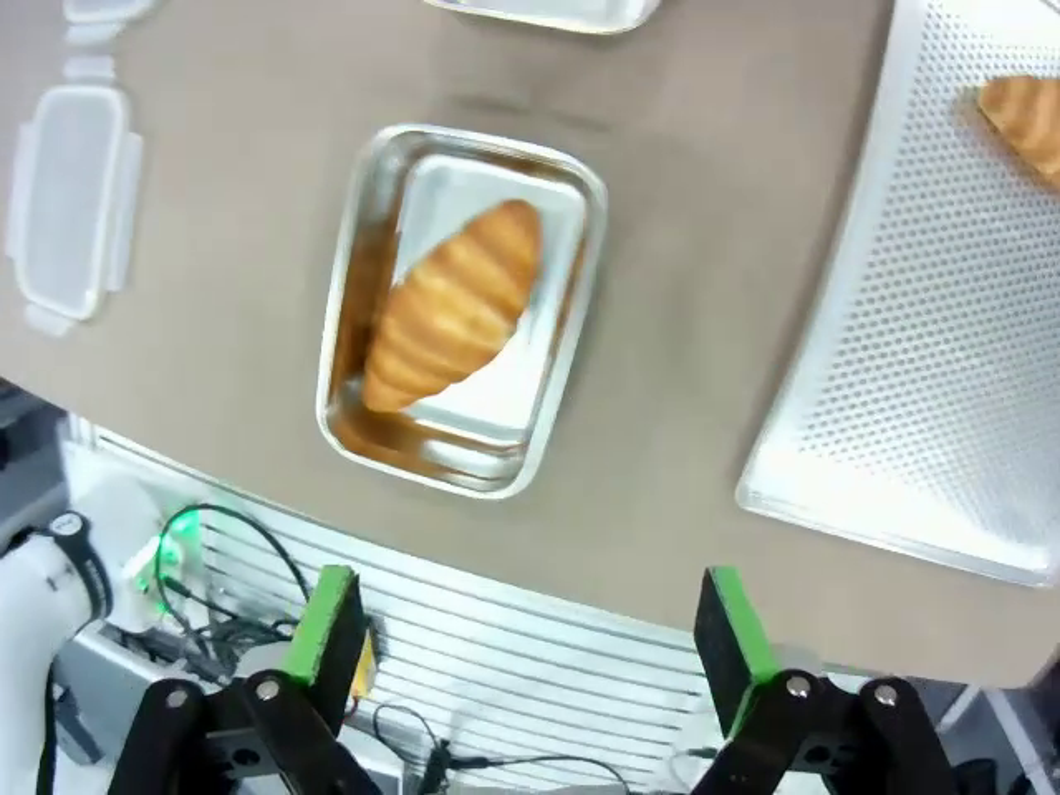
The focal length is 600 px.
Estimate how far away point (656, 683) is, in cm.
59.4
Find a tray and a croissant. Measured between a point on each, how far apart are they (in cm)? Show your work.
Tray: pixel (896, 333), depth ≈ 31.7 cm
Croissant: pixel (457, 302), depth ≈ 30.5 cm
Difference in the image plane ≈ 26.0 cm
Depth difference = 31.7 - 30.5 = 1.2 cm
Distance = √(difference in the image plane² + depth difference²) = √(26.0² + 1.2²) = 26.0 cm
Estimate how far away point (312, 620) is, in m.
0.111
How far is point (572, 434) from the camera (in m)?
0.369
